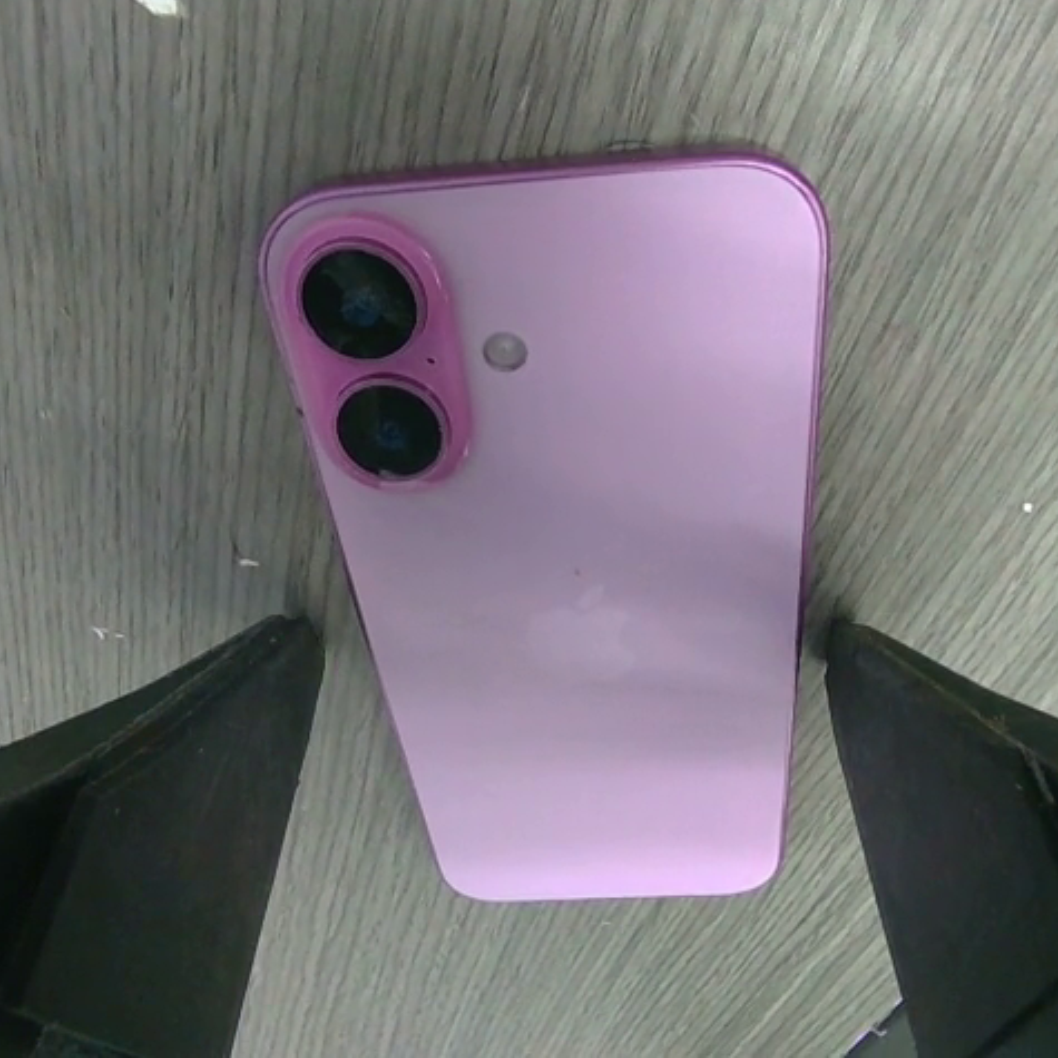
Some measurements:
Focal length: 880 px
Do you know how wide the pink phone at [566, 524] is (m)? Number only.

0.070

